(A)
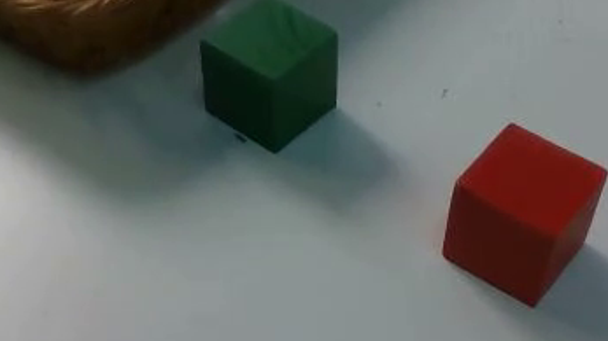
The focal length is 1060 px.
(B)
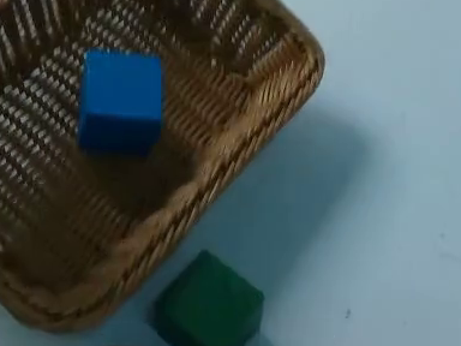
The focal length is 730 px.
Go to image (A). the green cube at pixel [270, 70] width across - 80 millimetres
